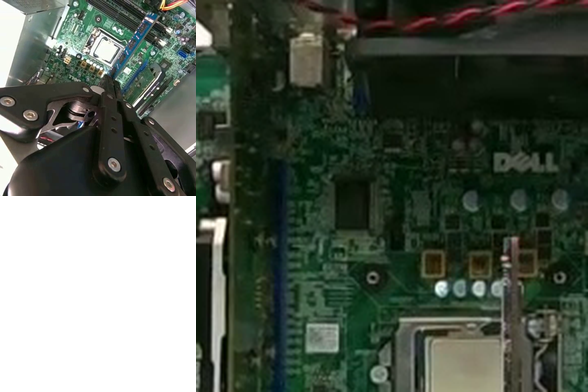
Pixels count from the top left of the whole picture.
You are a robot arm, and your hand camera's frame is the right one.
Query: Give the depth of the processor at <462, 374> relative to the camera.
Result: Around 31.0 cm.
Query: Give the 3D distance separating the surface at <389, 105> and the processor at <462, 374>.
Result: Around 11.7 cm.
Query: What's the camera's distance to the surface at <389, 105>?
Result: Around 25.5 cm.
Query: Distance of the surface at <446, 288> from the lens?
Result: Around 31.2 cm.
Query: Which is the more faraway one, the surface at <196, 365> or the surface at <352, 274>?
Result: The surface at <352, 274>.
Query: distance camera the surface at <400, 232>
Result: Around 31.8 cm.
